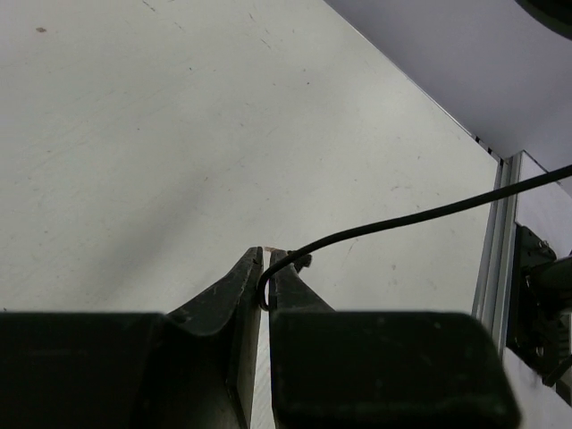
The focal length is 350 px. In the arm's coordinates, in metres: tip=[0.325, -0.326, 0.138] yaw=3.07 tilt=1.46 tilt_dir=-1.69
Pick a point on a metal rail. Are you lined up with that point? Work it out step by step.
Metal rail: pixel (496, 241)
Where the gripper would land if it went straight down: (195, 325)
Error right in the image ≈ 0.385 m
Error up in the image ≈ 0.158 m
Image right, in the arm's axes = (cos(yaw), sin(yaw)) = (cos(3.07), sin(3.07)) = (-0.997, 0.072)
Image up, in the arm's axes = (-sin(yaw), cos(yaw)) = (-0.072, -0.997)
Move = error right * image right + error up * image up = 0.385 * (-0.997, 0.072) + 0.158 * (-0.072, -0.997) = (-0.395, -0.130) m
Target = tip + move = (0.325, -0.326) + (-0.395, -0.130) = (-0.070, -0.456) m
Length of the move = sqrt((-0.395)^2 + (-0.130)^2) = 0.416 m
Lined up (within 0.02 m)? 0.416 >= 0.02, so no
